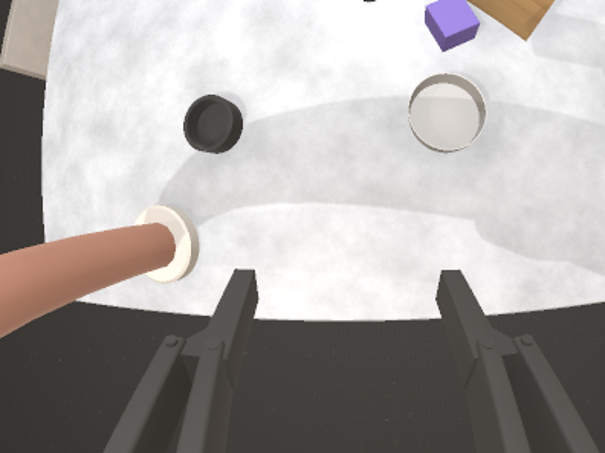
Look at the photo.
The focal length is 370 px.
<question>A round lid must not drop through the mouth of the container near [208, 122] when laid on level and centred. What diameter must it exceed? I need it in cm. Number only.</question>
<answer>5.2</answer>
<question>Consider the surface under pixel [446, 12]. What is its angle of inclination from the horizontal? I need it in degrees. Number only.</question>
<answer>0</answer>
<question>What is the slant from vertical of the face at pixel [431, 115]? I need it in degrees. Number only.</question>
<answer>90</answer>
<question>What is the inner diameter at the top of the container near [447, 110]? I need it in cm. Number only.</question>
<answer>7.0</answer>
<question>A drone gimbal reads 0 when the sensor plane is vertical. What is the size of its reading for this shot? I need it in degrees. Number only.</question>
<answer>73</answer>
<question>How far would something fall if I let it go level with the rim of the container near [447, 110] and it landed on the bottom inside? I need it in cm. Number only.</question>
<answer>2.7</answer>
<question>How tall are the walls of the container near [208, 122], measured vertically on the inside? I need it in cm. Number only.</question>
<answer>2.1</answer>
